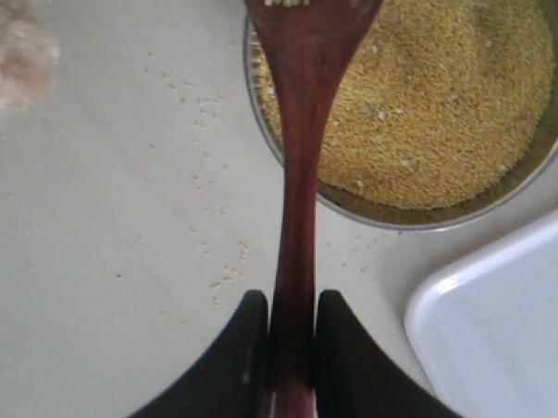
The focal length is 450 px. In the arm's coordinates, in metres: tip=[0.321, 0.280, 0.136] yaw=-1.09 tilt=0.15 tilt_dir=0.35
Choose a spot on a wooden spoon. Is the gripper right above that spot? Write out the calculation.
Wooden spoon: at (309, 43)
Going straight down, the gripper lands at: (291, 323)
Gap right in the image ≈ 0.003 m
Gap up in the image ≈ 0.071 m
Image right, in the arm's axes = (cos(yaw), sin(yaw)) = (cos(-1.09), sin(-1.09)) = (0.462, -0.887)
Image up, in the arm's axes = (-sin(yaw), cos(yaw)) = (0.887, 0.462)
Move = gap right · image right + gap up · image up = 0.003 · (0.462, -0.887) + 0.071 · (0.887, 0.462) = (0.064, 0.030) m
Target = tip + move = (0.321, 0.280) + (0.064, 0.030) = (0.385, 0.310) m
Distance to move = √(0.064² + 0.030²) = 0.071 m
Lined up (within 0.02 m)? 0.071 ≥ 0.02, so no
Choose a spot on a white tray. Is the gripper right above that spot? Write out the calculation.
White tray: at (498, 325)
Going straight down, the gripper lands at: (291, 323)
Gap right in the image ≈ 0.130 m
Gap up in the image ≈ -0.071 m
Image right, in the arm's axes = (cos(yaw), sin(yaw)) = (cos(-1.09), sin(-1.09)) = (0.462, -0.887)
Image up, in the arm's axes = (-sin(yaw), cos(yaw)) = (0.887, 0.462)
Move = gap right · image right + gap up · image up = 0.130 · (0.462, -0.887) + (-0.071) · (0.887, 0.462) = (-0.003, -0.148) m
Target = tip + move = (0.321, 0.280) + (-0.003, -0.148) = (0.318, 0.132) m
Distance to move = √((-0.003)² + (-0.148)²) = 0.148 m
Lined up (within 0.02 m)? 0.148 ≥ 0.02, so no
